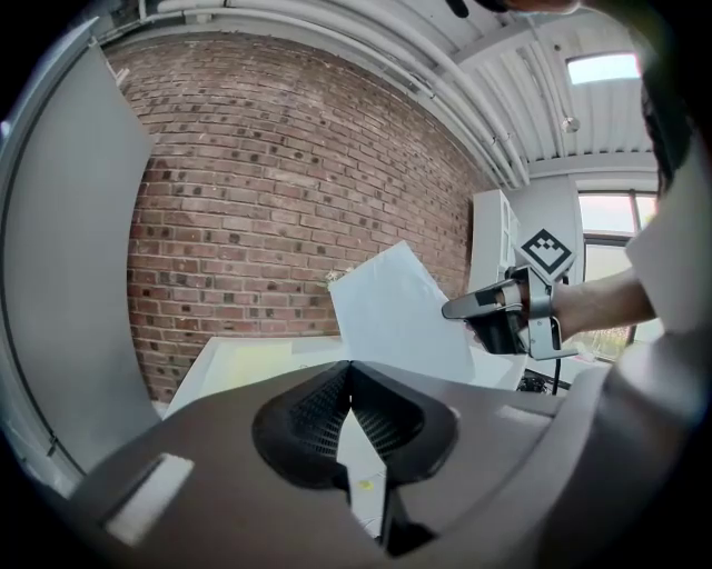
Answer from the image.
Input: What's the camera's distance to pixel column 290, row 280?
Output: 27.3 in
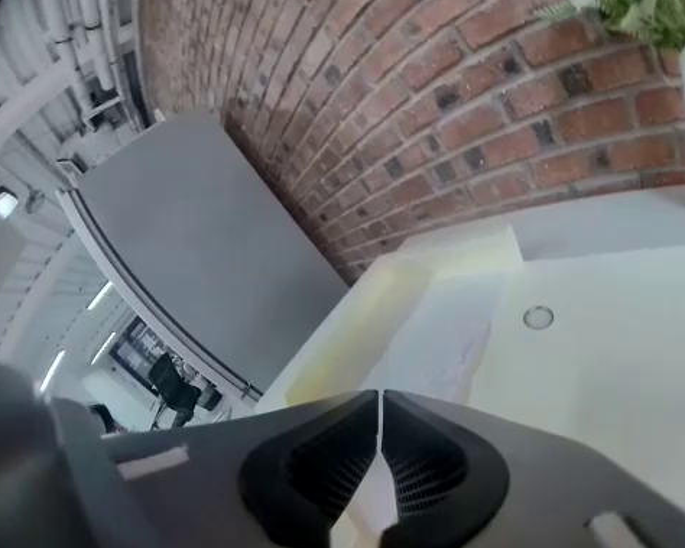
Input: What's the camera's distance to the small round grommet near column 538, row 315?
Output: 6.0 in
